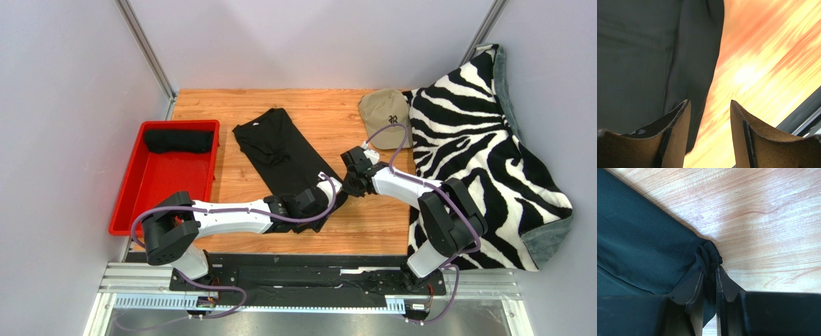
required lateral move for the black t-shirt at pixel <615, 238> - Left.
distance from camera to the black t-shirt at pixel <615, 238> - 16.5 cm.
